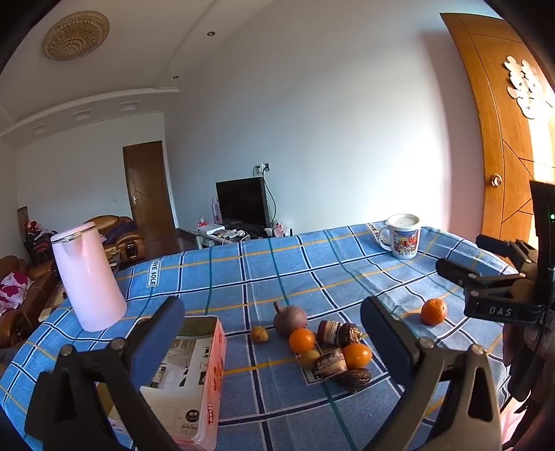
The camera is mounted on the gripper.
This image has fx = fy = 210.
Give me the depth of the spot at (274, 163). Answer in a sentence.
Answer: The depth is 1.76 m.
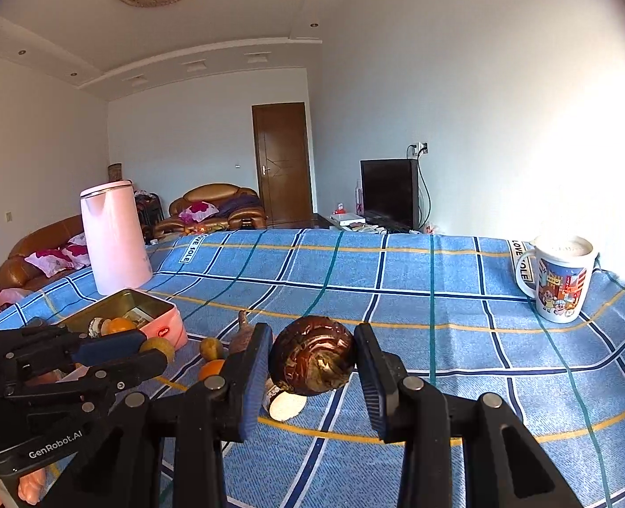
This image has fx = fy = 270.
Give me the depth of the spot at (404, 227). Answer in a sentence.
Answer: The depth is 1.67 m.
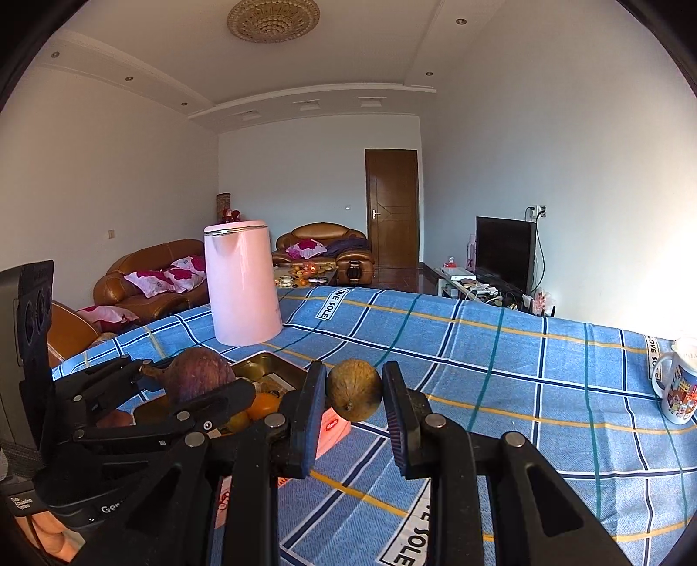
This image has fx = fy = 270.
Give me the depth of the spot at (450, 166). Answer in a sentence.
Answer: The depth is 2.82 m.
